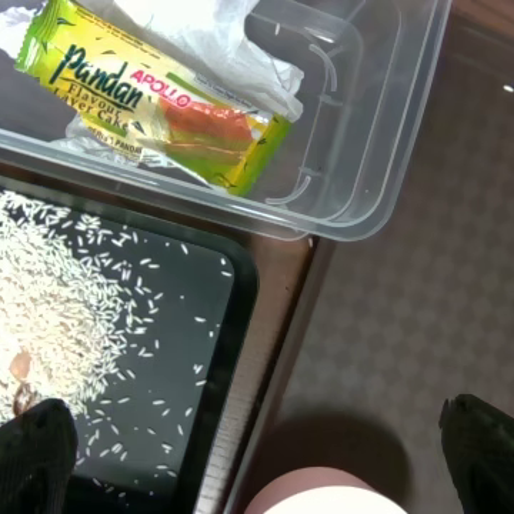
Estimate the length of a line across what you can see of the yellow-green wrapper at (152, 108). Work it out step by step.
True size ≈ 13.2 cm
Opposite edges: (26, 38), (261, 168)
Size in the image = √((261 − 26)² + (168 − 38)²) = 269 px
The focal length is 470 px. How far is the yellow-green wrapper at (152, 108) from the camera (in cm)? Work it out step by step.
Distance from the camera = focal length × true size / size in the image = 470 × 13.2 / 269 = 23.1 cm
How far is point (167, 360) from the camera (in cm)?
28.7
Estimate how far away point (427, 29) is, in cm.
19.5
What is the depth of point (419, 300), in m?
0.306
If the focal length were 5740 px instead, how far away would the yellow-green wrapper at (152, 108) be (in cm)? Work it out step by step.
Distance from the camera = focal length × true size / size in the image = 5740 × 13.2 / 269 = 281.7 cm
